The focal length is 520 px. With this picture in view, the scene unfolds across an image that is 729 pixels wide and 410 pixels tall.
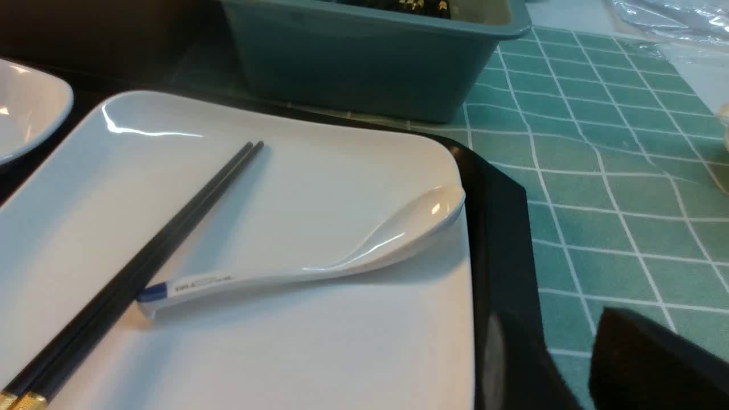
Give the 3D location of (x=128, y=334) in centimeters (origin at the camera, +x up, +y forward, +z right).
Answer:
(-5.3, 23.0, -10.9)

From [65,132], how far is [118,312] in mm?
153

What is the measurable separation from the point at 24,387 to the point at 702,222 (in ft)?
1.31

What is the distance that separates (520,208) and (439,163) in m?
0.06

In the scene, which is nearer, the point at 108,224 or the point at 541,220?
the point at 108,224

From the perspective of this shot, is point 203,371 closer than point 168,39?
Yes

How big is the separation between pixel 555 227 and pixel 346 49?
0.602 ft

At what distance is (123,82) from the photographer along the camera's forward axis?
0.39 meters

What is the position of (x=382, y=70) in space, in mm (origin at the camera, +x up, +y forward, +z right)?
(103, 369, 5)

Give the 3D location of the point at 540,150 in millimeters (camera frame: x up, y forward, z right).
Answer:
(49, 400, 128)

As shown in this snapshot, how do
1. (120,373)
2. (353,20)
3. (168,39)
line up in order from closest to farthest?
(120,373) < (353,20) < (168,39)

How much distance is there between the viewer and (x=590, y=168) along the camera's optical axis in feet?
1.28

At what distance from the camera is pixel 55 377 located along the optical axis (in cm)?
20.6

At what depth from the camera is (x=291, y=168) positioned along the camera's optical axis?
32.8 cm

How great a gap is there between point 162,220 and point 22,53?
8.44 inches

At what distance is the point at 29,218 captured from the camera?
26.3cm

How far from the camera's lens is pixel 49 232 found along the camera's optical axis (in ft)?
0.86

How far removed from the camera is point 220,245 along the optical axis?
0.28 meters

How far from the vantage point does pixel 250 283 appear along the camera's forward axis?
10.15 inches

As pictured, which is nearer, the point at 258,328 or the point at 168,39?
the point at 258,328

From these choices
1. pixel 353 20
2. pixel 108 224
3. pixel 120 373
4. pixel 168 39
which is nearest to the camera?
pixel 120 373

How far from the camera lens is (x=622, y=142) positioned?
0.42 meters

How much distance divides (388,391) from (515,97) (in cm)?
31.9
